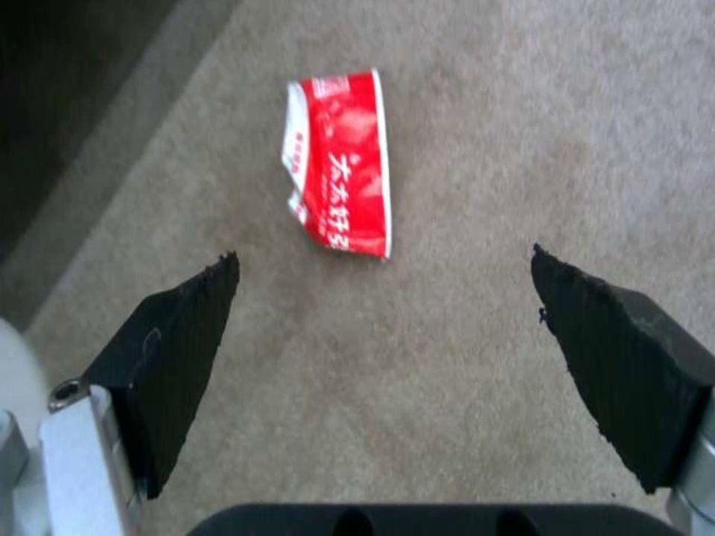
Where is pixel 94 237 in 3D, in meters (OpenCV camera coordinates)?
(-0.351, -0.026, 0.474)

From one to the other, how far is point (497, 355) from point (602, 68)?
0.210 m

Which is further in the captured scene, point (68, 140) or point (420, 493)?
point (68, 140)

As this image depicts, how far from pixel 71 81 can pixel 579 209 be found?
2.424ft

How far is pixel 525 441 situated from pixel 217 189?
1.240 ft

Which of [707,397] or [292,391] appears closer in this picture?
[707,397]

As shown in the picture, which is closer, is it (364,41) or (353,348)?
(353,348)

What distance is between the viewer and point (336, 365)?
1.088 feet

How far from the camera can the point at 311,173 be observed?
333mm

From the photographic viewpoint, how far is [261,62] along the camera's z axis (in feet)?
1.505

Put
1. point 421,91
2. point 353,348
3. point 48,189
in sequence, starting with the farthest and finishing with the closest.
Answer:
point 48,189, point 421,91, point 353,348

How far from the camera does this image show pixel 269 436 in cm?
33.7

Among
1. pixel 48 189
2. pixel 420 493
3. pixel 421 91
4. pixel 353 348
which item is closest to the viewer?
pixel 420 493

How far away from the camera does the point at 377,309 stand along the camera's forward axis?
1.086ft

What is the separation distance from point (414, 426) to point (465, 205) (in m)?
0.152

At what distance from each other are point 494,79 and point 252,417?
338mm

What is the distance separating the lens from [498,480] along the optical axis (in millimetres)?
268

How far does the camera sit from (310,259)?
0.369 meters

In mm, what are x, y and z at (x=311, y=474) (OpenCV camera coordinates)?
(-42, 139, 316)

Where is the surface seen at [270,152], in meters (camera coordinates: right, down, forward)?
(-0.103, -0.098, 0.420)

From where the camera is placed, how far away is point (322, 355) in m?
0.339

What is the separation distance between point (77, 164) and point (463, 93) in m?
0.546

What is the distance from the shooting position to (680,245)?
265 millimetres
